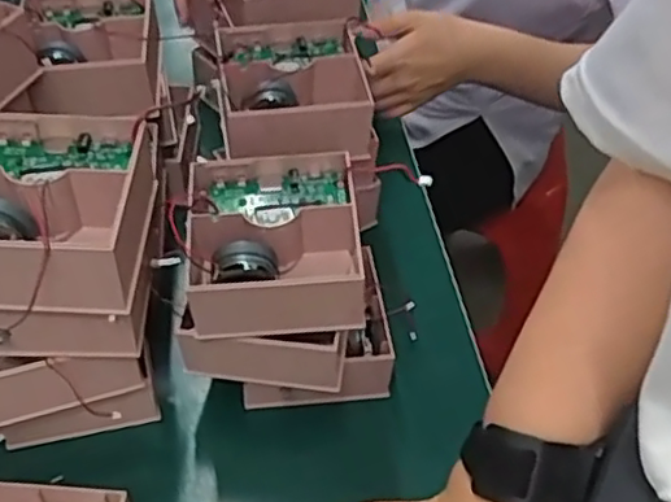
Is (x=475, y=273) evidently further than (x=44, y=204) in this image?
Yes

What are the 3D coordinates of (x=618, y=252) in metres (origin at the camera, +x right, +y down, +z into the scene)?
(0.128, 0.001, 0.367)

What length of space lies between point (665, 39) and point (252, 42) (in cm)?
33.2

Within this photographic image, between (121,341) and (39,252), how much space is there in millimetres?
94

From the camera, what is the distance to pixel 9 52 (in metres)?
0.496

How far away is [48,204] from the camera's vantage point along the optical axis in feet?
1.313

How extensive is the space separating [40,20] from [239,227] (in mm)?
265

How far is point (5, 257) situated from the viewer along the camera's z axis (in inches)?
14.55

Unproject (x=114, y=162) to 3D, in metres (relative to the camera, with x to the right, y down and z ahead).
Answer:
(-0.123, -0.049, 0.432)

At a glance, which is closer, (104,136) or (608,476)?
(608,476)

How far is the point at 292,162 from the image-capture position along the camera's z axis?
1.622 ft

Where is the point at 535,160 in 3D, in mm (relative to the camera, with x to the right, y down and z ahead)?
(240, -109, 973)

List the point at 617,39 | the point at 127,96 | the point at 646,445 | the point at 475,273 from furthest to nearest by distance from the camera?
the point at 475,273 → the point at 127,96 → the point at 617,39 → the point at 646,445

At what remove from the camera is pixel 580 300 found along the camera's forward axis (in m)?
0.377

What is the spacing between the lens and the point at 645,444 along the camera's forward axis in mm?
310

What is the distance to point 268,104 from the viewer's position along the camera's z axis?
0.526 meters

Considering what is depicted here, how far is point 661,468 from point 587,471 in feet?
0.207

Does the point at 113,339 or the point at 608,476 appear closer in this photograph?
the point at 608,476

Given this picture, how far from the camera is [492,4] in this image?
790 millimetres

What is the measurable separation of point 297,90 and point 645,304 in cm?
28.5

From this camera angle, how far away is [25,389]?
0.447m

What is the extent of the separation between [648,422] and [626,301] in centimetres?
7.2

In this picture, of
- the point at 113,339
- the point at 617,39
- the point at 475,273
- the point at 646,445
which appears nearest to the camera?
the point at 646,445
